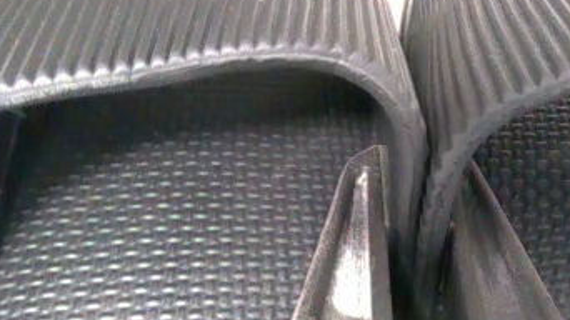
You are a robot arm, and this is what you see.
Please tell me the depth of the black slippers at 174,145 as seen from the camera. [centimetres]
Roughly 15 centimetres.
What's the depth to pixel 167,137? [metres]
Roughly 0.15 metres.
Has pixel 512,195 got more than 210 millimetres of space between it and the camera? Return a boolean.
False
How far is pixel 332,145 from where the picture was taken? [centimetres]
Roughly 15 centimetres.
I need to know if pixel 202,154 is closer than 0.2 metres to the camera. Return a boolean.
True
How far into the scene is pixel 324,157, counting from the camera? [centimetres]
Roughly 15 centimetres.
